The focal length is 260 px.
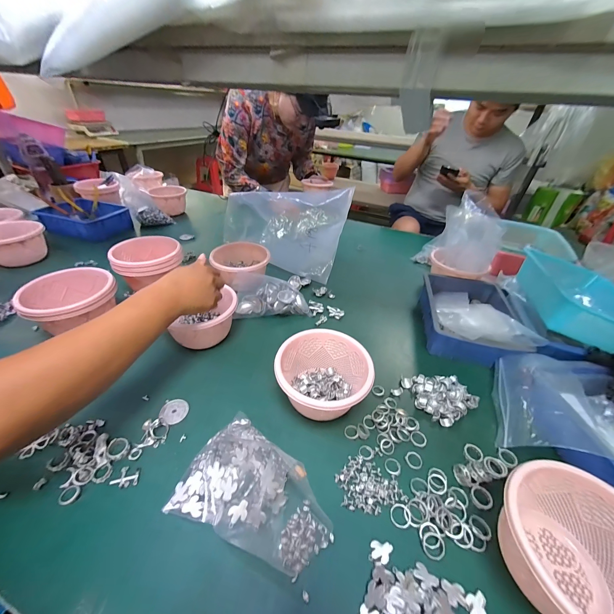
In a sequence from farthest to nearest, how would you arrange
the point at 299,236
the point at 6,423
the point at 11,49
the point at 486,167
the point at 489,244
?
the point at 486,167 > the point at 299,236 > the point at 489,244 > the point at 11,49 > the point at 6,423

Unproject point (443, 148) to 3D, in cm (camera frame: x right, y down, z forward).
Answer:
(62.7, -73.0, 120.8)

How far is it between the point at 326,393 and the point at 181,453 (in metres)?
0.228

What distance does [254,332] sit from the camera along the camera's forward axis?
1.969 ft

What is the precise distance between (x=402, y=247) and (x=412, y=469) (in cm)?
76.9

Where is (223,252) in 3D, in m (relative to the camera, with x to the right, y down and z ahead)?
(-0.225, -0.148, 0.710)

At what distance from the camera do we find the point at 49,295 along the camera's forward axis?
53.7 centimetres

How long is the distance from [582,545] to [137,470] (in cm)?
55.7

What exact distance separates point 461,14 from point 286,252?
60.8 cm

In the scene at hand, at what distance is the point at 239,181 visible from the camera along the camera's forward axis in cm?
109.9

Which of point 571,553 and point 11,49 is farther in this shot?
point 11,49

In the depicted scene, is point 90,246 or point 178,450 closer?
point 178,450

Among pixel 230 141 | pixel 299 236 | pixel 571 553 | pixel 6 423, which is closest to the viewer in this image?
pixel 6 423

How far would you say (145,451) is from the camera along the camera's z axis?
37.4 centimetres

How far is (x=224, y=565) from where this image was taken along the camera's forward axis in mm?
290

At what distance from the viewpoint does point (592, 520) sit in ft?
0.995

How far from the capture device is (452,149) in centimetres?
118.7

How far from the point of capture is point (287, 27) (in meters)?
0.280

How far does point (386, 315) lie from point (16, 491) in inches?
26.80

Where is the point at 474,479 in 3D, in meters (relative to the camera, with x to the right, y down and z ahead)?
(0.228, 0.236, 0.359)

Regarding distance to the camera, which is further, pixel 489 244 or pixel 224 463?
pixel 489 244

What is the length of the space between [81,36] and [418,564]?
0.740 m

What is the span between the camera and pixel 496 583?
0.283 m
